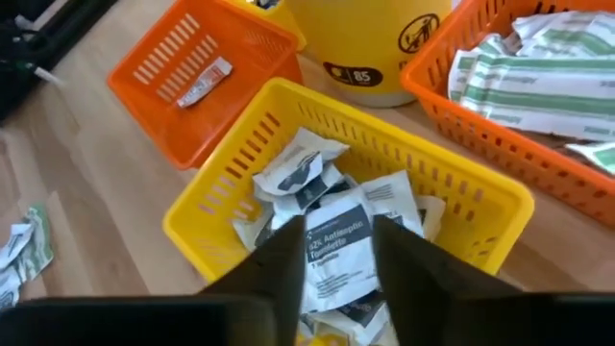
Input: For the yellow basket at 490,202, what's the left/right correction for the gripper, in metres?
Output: Right 0.068 m.
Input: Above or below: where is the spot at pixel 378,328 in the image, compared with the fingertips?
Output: Below.
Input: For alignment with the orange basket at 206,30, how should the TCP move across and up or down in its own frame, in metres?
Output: Left 0.112 m; up 0.080 m.
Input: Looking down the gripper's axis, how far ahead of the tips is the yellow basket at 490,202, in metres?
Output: 0.028 m.
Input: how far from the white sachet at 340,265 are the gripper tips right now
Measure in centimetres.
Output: 4.8 cm.
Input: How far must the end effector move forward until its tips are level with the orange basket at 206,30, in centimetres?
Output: 22.9 cm.
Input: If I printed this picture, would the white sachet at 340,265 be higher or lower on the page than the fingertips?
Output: Lower.
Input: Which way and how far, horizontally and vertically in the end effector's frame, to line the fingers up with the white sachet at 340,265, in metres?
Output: Right 0.003 m; down 0.038 m.
